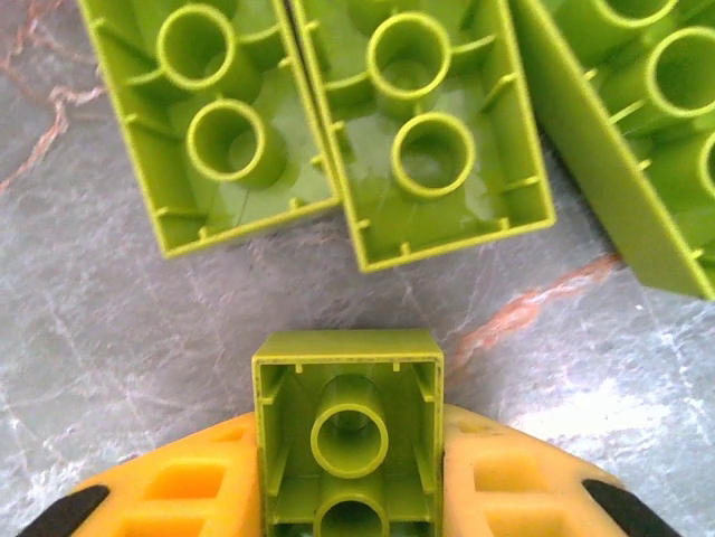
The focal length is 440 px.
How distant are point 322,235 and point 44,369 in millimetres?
73

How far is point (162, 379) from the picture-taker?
0.10 metres

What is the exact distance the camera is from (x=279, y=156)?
8.3cm

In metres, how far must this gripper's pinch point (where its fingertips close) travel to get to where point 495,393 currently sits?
0.03

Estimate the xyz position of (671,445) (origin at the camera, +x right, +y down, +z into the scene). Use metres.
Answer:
(0.068, 0.037, 0.093)

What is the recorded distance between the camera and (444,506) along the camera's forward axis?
0.200 ft

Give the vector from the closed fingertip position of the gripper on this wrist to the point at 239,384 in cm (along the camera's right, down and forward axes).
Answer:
(-2.6, -0.9, 0.5)

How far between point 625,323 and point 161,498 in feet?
0.30

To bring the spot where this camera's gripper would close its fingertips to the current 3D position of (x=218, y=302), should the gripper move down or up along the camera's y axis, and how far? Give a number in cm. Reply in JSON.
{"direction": "up", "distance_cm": 2.7}

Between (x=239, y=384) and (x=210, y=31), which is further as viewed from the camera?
(x=239, y=384)

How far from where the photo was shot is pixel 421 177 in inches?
3.37

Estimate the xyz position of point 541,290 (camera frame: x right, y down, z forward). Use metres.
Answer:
(0.040, 0.004, 0.092)

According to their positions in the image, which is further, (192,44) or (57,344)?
(57,344)

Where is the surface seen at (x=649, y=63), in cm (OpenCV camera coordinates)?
(4.5, -3.1, 6.6)

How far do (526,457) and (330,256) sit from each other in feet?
0.17

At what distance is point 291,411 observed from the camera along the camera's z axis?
84mm

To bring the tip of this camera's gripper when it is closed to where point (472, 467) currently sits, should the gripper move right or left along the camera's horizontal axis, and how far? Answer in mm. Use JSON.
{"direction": "right", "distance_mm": 17}

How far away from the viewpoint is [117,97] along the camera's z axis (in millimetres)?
71

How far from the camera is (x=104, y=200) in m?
0.10

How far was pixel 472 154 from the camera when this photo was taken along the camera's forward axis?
69mm

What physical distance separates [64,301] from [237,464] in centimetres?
6.2

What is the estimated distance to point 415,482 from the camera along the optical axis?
0.08 metres

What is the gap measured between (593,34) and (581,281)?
0.05m

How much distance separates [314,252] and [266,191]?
0.053ft
